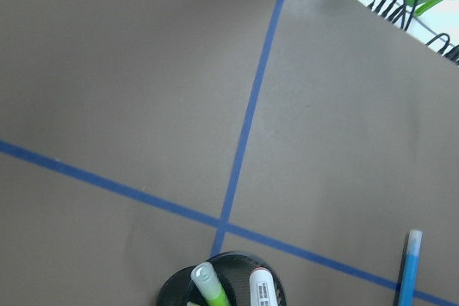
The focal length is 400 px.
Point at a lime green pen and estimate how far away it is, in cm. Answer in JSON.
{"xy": [204, 276], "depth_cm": 31.1}
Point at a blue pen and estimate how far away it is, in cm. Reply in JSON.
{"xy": [414, 238], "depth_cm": 56.8}
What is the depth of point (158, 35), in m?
0.480
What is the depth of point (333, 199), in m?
0.537
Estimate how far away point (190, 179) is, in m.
0.450
